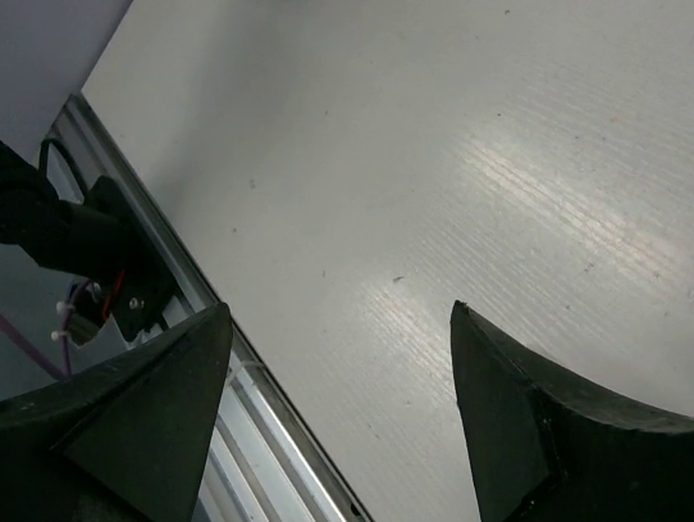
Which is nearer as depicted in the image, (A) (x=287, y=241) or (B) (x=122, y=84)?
(A) (x=287, y=241)

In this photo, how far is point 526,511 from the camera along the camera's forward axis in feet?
0.258

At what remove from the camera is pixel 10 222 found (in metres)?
0.383

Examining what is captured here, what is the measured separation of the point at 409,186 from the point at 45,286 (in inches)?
18.42

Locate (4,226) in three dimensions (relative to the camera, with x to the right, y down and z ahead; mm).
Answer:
(-259, -26, 381)

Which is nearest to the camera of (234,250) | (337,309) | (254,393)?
(337,309)

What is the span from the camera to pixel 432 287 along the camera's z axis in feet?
0.960

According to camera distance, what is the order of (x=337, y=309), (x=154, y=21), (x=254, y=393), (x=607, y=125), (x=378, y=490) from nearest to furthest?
(x=607, y=125) < (x=378, y=490) < (x=337, y=309) < (x=254, y=393) < (x=154, y=21)

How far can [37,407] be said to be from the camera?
2.97 inches

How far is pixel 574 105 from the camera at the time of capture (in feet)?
0.881

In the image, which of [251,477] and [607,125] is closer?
[607,125]

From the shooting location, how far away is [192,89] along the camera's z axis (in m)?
0.496

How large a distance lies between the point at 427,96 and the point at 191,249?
0.236m

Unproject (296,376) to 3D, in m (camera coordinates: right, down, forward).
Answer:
(-0.033, 0.076, 0.336)

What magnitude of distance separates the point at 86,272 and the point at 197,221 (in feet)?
0.365

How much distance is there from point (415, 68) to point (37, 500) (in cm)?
33.0

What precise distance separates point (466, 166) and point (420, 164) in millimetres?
32

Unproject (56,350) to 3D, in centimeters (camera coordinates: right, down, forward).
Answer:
(-30.0, 9.3, 52.3)

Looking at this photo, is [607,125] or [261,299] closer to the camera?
[607,125]

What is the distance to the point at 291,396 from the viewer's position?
0.334m

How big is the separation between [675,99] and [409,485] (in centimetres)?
23.9

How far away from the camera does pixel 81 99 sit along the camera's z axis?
66.1 centimetres

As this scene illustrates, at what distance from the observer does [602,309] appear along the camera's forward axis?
0.237m
